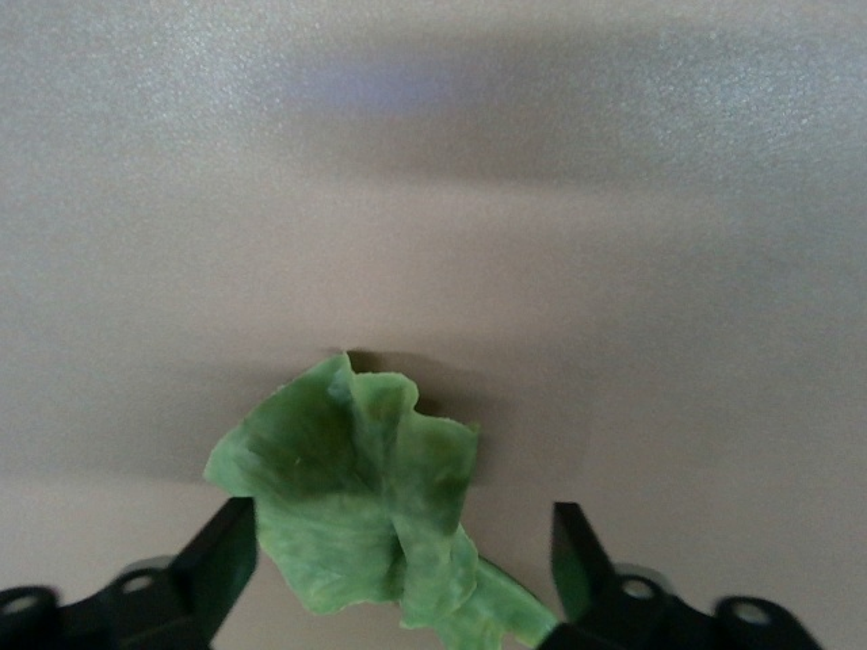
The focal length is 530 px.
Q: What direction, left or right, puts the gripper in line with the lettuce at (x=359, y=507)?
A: left
